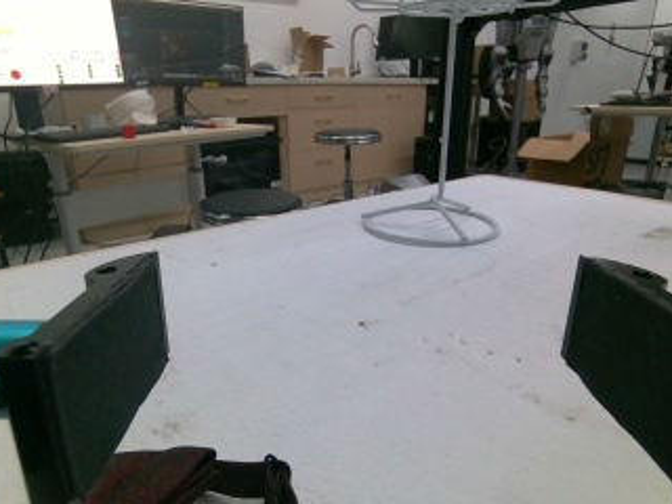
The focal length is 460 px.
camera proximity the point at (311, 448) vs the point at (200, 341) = the point at (311, 448)
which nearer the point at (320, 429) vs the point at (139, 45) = the point at (320, 429)
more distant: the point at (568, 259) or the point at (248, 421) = the point at (568, 259)
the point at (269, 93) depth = 276.1 cm
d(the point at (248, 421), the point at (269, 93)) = 278.9 cm
